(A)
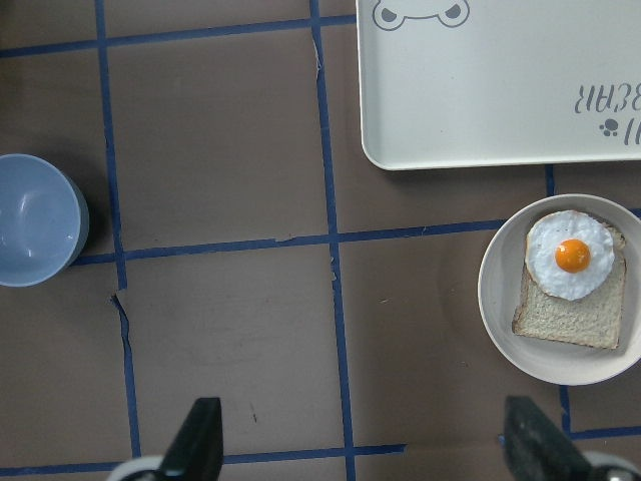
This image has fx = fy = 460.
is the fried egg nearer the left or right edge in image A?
Right.
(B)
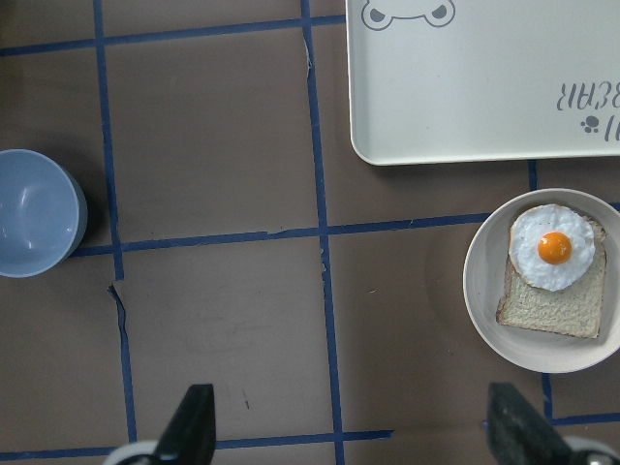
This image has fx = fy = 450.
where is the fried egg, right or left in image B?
Right.
